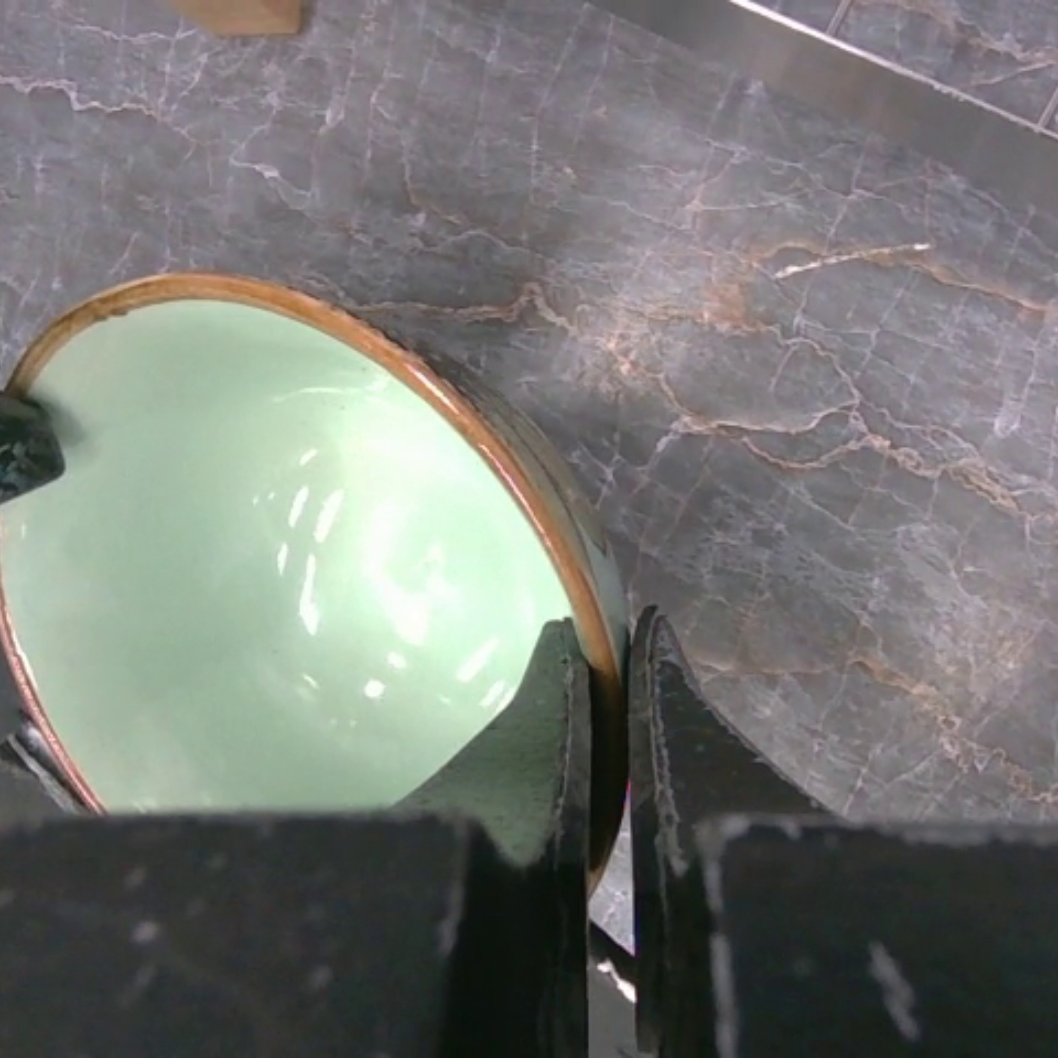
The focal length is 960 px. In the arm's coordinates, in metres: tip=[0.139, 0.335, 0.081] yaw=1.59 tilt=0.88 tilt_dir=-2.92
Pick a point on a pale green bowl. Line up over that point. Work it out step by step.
Pale green bowl: at (303, 552)
Spot straight below the gripper: (695, 595)
Offset right in the picture ≈ -0.063 m
Offset up in the picture ≈ 0.012 m
Picture right, in the arm's axes = (cos(yaw), sin(yaw)) = (cos(1.59), sin(1.59)) = (-0.019, 1.000)
Picture up, in the arm's axes = (-sin(yaw), cos(yaw)) = (-1.000, -0.019)
Move = offset right × picture right + offset up × picture up = -0.063 × (-0.019, 1.000) + 0.012 × (-1.000, -0.019) = (-0.011, -0.063) m
Goal = tip + move = (0.139, 0.335) + (-0.011, -0.063) = (0.128, 0.272) m
Distance to move = √((-0.011)² + (-0.063)²) = 0.064 m
Lined up already (within 0.02 m)? 0.064 ≥ 0.02, so no
